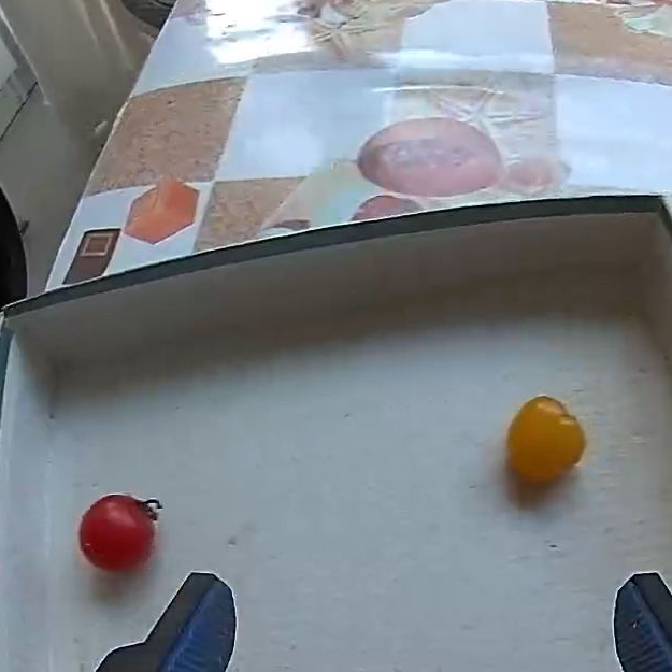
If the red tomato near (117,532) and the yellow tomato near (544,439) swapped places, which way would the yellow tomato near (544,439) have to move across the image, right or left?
left
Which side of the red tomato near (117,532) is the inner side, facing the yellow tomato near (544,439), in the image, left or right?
right
